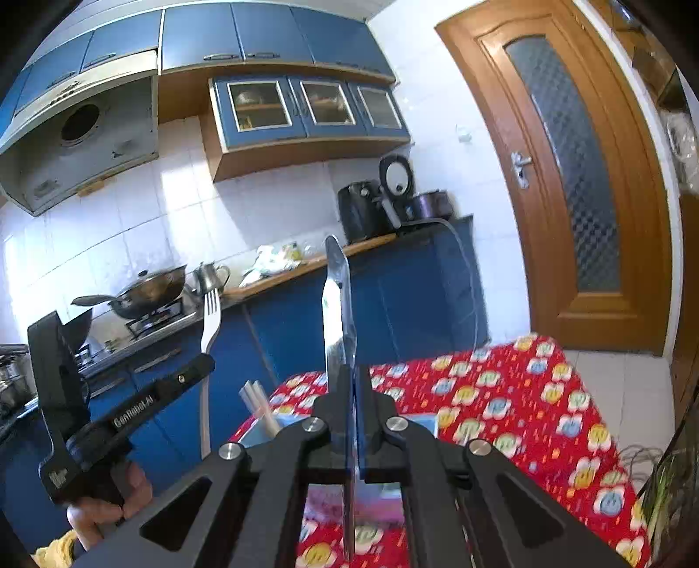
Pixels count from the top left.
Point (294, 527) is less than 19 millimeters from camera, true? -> No
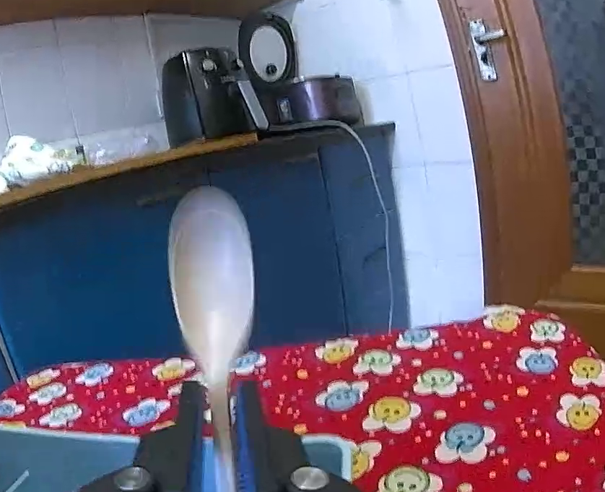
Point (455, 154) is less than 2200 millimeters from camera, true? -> Yes
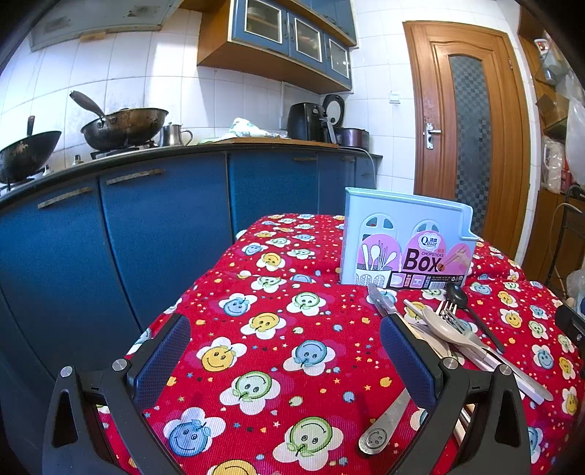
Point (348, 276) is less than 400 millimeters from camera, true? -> Yes
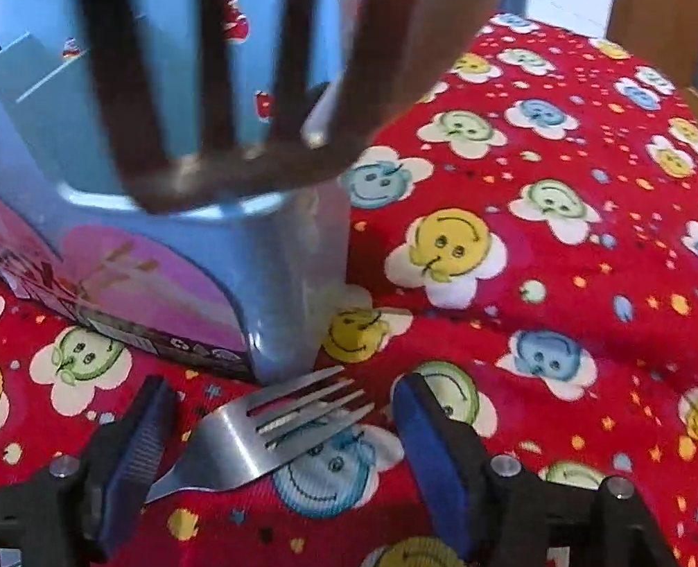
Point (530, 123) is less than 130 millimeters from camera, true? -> No
